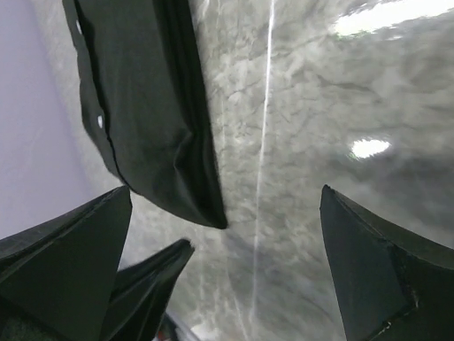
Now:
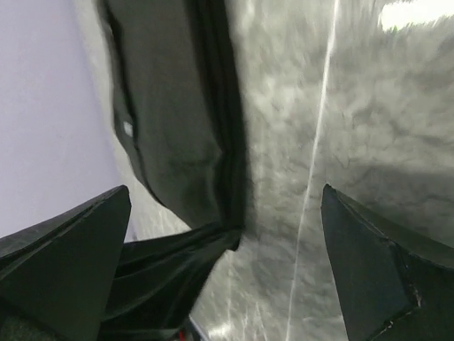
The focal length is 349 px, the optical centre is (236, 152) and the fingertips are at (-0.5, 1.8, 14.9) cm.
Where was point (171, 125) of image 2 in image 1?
[143, 112]
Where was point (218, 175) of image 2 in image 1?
[187, 155]
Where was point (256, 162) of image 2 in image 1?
[218, 134]
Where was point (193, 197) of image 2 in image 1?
[164, 180]
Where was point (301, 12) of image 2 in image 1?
out of view
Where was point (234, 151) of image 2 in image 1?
[201, 132]
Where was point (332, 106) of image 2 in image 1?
[275, 71]
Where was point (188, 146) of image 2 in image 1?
[159, 133]
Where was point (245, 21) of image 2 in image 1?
[204, 10]
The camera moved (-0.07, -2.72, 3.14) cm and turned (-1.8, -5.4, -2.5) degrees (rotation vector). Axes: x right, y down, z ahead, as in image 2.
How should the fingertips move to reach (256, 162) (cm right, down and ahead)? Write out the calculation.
Same point in image 1: (218, 134)
Lens distortion: small
Without the rotation = (218, 134) rotated by (1.8, 5.4, 2.5) degrees = (252, 123)
Shift in y = 123 − 162 = -39 px
Pixels from centre = 123 − 152 = -29 px
Depth = (focal length × move down − pixels from centre × move ahead) ÷ shift = (349 × (-2.72) − (-29) × 3.14) ÷ (-39) = (-949.28 − (-91.06)) ÷ (-39) = -858.22 ÷ (-39) = 22.0 cm
Right of the camera = (x − centre x) × depth ÷ focal length = (256 − 236) × 22.0 ÷ 349 = 1.3 cm
Down from the camera = (y − centre y) × depth ÷ focal length = (162 − 152) × 22.0 ÷ 349 = 0.6 cm
Offset = (right, down, depth) − fingertips = (1.3, 0.6, 22.0) − (-0.5, 1.8, 14.9) = (1.8, -1.2, 7.1) cm
Between the fingers? no
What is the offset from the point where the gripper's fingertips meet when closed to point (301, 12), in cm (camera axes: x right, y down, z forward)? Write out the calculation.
Same point in image 1: out of view, so can't triangulate
Depth by eye ≈ 14.8 cm
Right of the camera = (x − centre x) × depth ÷ focal length = (301 − 236) × 14.8 ÷ 349 = 2.8 cm
Down from the camera = (y − centre y) × depth ÷ focal length = (12 − 152) × 14.8 ÷ 349 = -5.9 cm
Offset = (right, down, depth) − fingertips = (2.8, -5.9, 14.8) − (-0.5, 1.8, 14.9) = (3.3, -7.7, -0.1) cm
Between the fingers? no
